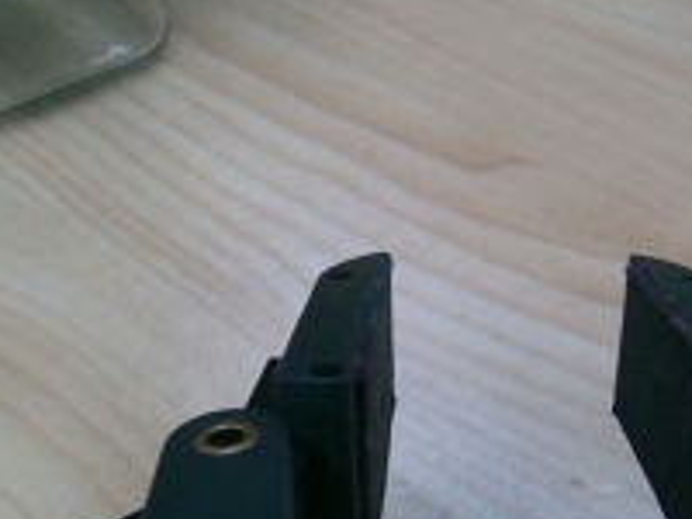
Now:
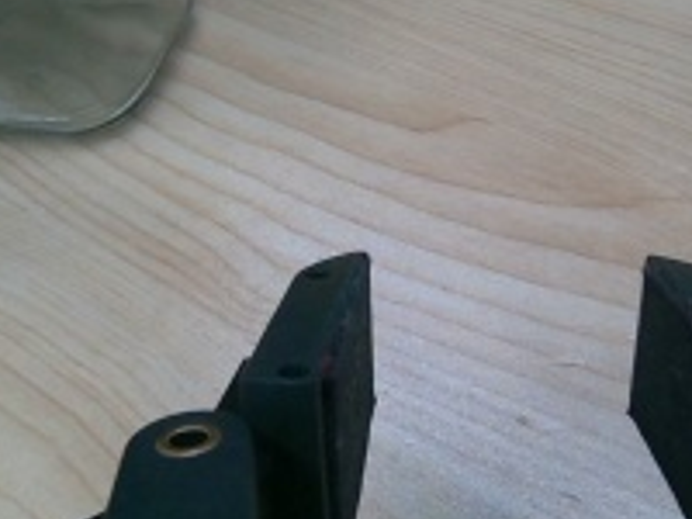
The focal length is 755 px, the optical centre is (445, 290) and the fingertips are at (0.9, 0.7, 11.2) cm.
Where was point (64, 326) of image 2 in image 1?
[102, 347]
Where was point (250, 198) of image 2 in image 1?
[299, 226]
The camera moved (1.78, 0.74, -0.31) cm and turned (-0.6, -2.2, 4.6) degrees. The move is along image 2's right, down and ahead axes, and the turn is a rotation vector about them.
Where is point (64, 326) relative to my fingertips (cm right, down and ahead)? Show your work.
Match in image 1: (102, 347)
Lens distortion: small
Without the rotation = (102, 347) rotated by (0.6, 2.2, -4.6) degrees = (142, 364)
Shift in x = 142 - 64 = 78 px
Pixels from centre = 142 - 445 = -303 px
Depth = (focal length * move right - pixels from centre * move ahead) / shift = (755 * 1.78 - (-303) * (-0.31)) / 78 = (1343.9 - 93.93) / 78 = 1249.97 / 78 = 16.0 cm
Right of the camera = (x - centre x) * depth / focal length = (64 - 445) * 16.0 / 755 = -8.1 cm
Down from the camera = (y - centre y) * depth / focal length = (326 - 290) * 16.0 / 755 = 0.8 cm
From the fingertips = (right, down, depth) - fingertips = (-8.1, 0.8, 16.0) - (0.9, 0.7, 11.2) = (-9.0, 0.1, 4.8) cm
Between the fingers? no
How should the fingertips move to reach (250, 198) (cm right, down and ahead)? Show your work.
Match in image 1: (299, 226)
Lens distortion: small
Without the rotation = (299, 226) rotated by (0.6, 2.2, -4.6) degrees = (324, 229)
Shift in x = 324 - 250 = 74 px
Pixels from centre = 324 - 445 = -121 px
Depth = (focal length * move right - pixels from centre * move ahead) / shift = (755 * 1.78 - (-121) * (-0.31)) / 74 = (1343.9 - 37.51) / 74 = 1306.39 / 74 = 17.7 cm
Right of the camera = (x - centre x) * depth / focal length = (250 - 445) * 17.7 / 755 = -4.6 cm
Down from the camera = (y - centre y) * depth / focal length = (198 - 290) * 17.7 / 755 = -2.2 cm
From the fingertips = (right, down, depth) - fingertips = (-4.6, -2.2, 17.7) - (0.9, 0.7, 11.2) = (-5.5, -2.9, 6.5) cm
Between the fingers? no
